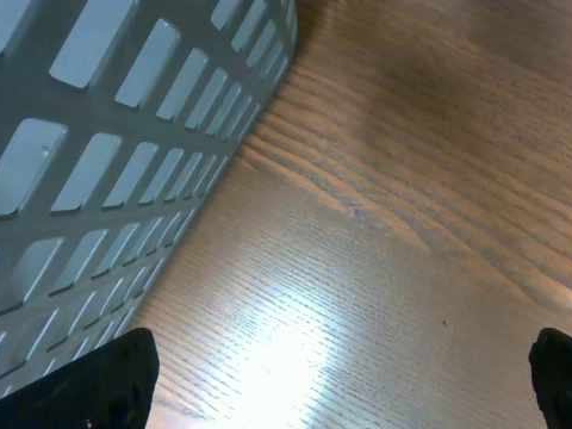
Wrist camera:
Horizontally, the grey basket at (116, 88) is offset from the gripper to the left.
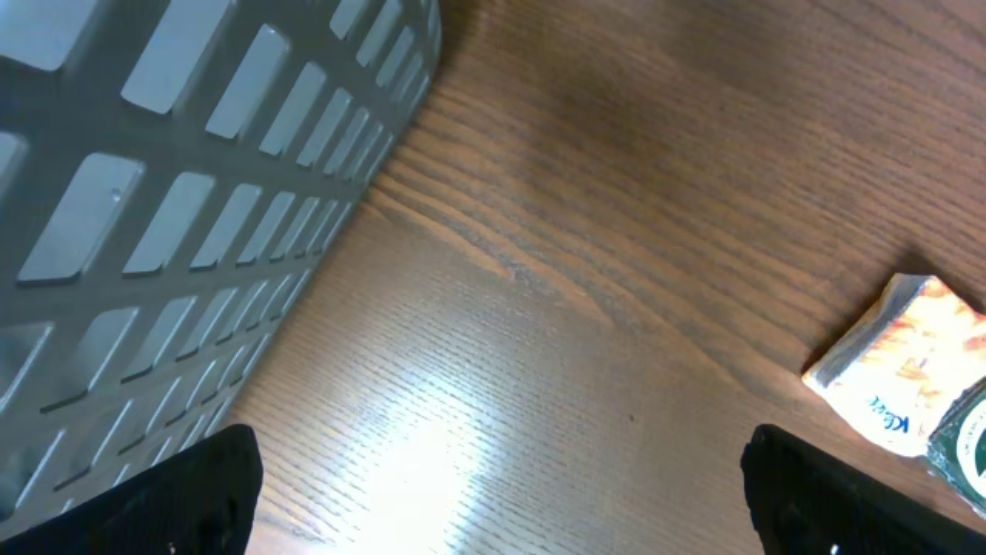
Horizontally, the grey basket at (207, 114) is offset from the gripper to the left.
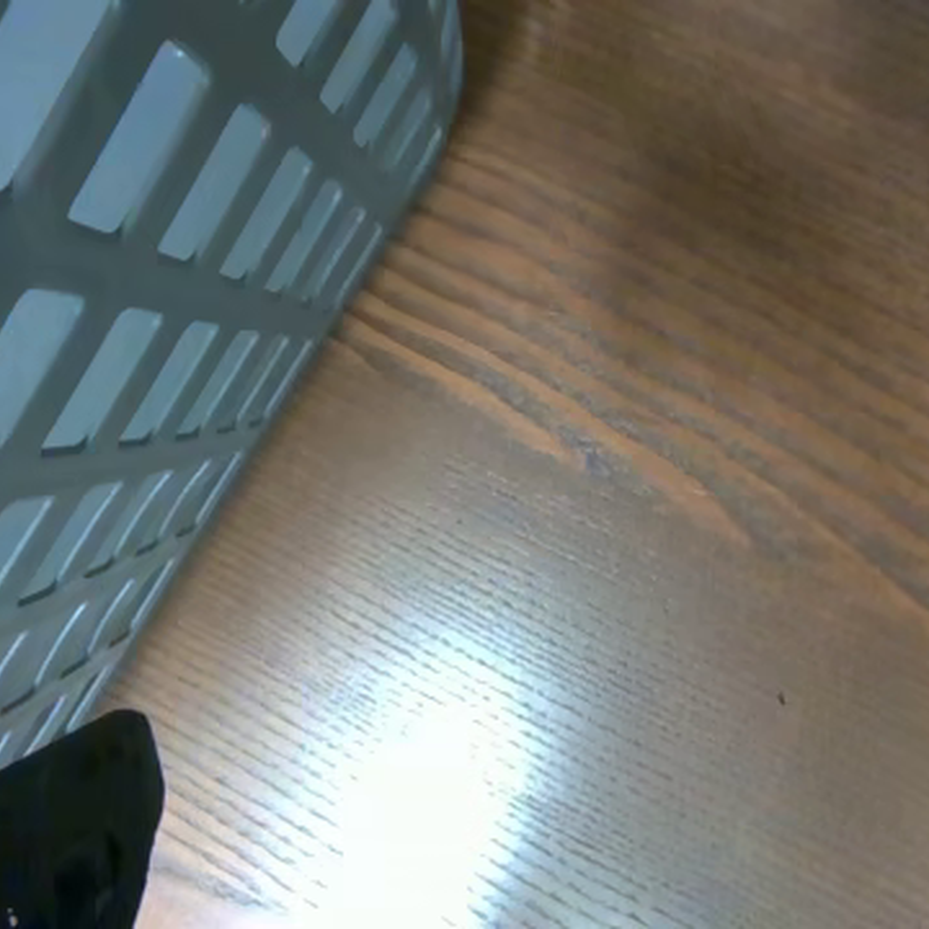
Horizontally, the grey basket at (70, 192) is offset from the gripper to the left.
